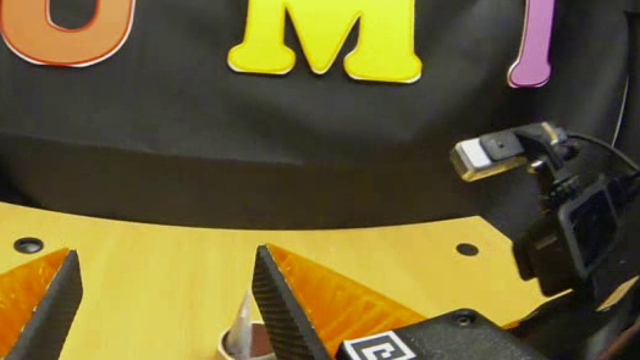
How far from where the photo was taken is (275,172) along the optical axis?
671 mm

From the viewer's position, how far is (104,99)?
538mm

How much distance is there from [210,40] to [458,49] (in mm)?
441

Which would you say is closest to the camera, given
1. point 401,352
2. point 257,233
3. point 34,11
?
point 401,352

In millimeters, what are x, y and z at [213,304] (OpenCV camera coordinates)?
(-130, 199, 506)

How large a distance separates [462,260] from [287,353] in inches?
26.94

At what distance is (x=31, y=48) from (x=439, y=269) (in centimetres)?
83.3

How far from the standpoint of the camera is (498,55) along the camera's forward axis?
0.665 metres

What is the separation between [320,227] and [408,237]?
7.15 inches

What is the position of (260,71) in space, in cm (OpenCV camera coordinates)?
(-9.0, -19.5, 59.4)

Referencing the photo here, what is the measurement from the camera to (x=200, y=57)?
559mm

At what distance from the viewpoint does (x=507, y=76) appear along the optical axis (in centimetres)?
70.0

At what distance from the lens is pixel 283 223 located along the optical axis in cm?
72.6

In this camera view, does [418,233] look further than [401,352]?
Yes

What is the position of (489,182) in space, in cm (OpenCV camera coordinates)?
(38.4, 2.6, 82.4)

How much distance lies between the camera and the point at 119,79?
53.4 centimetres

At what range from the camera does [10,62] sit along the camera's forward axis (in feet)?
1.525

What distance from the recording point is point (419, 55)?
651 millimetres

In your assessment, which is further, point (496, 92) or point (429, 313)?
point (496, 92)

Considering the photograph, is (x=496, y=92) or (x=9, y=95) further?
(x=496, y=92)

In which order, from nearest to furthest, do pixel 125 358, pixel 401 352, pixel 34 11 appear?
pixel 401 352 < pixel 125 358 < pixel 34 11

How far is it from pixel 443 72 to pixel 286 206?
0.390 metres

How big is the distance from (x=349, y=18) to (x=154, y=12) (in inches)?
12.60
